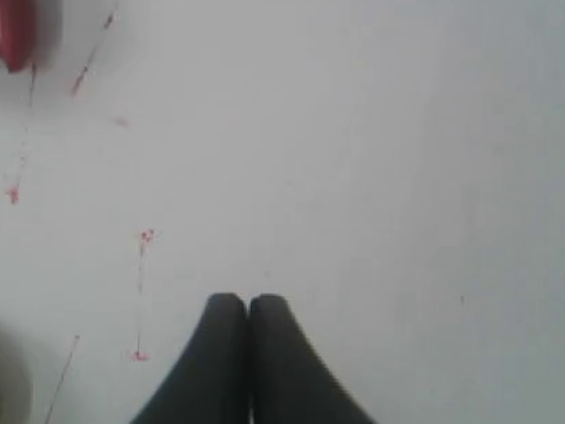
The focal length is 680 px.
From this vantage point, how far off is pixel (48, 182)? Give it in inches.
Approx. 7.4 inches.
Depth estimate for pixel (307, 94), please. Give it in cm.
Approx. 18.1 centimetres.
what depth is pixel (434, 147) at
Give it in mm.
Approx. 184 millimetres.
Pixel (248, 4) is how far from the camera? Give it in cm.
Approx. 17.7 centimetres.
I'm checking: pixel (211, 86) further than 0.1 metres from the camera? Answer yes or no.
Yes.
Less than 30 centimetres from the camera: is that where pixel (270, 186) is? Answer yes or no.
Yes.
